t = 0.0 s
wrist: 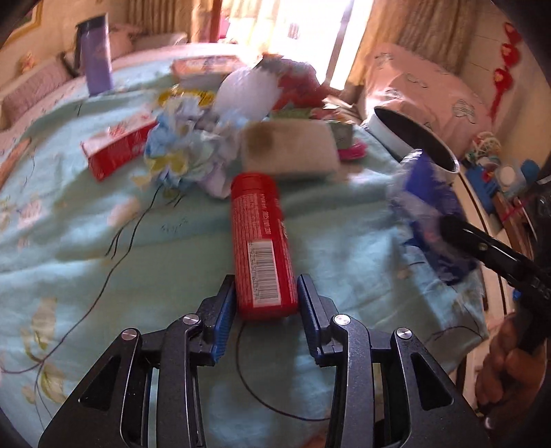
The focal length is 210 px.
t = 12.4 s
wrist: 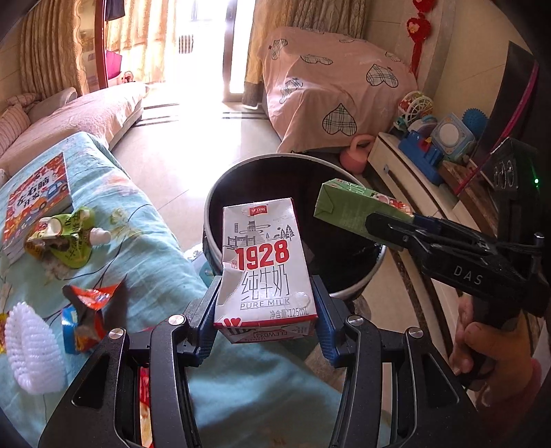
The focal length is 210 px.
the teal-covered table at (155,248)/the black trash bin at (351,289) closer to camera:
the black trash bin
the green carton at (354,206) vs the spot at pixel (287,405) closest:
the spot at pixel (287,405)
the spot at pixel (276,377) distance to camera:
12.8 centimeters
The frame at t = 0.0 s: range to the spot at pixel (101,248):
12.1 centimeters
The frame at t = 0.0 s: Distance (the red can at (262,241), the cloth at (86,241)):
13.6 centimeters
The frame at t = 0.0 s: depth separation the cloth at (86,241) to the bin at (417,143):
23.6 centimeters
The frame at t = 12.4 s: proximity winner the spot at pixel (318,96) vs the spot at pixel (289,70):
the spot at pixel (318,96)
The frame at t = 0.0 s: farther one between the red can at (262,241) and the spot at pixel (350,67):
the spot at pixel (350,67)
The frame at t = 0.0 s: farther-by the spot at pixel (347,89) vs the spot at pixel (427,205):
153.8 centimeters
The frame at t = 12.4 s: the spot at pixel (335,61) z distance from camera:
97.0 centimeters
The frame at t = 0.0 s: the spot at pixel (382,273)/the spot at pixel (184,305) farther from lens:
the spot at pixel (382,273)
